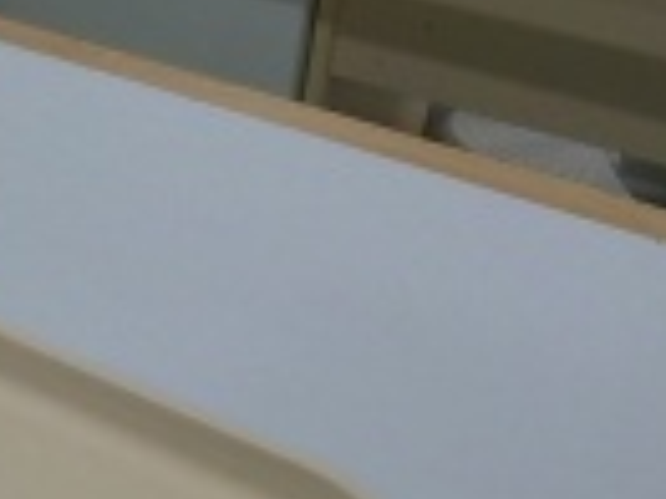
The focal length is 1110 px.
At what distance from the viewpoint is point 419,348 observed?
318mm

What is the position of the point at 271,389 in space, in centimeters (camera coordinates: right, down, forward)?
(-1.6, 3.6, 28.6)

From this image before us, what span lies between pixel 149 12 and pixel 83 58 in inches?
41.80

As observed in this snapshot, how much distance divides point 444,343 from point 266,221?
0.087 m

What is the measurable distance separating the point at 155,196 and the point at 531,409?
0.505ft

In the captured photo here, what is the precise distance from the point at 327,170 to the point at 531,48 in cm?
103.7

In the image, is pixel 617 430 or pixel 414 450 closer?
pixel 414 450

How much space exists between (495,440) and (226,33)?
52.92 inches

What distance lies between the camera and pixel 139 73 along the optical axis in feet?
1.861

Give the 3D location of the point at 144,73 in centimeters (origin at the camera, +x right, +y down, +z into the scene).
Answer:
(-9.8, -9.0, 56.9)

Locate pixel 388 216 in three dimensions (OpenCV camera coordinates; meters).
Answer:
(0.019, -0.011, 0.400)

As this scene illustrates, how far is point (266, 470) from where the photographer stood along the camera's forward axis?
0.781 ft

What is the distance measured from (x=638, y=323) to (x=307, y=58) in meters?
1.214

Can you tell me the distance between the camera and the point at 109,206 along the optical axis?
37.1 cm

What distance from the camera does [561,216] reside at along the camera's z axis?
42.6cm

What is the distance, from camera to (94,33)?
165.3 cm

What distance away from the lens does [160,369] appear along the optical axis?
0.935 feet

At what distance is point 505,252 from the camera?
0.389 metres

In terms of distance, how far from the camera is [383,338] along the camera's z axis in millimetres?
321
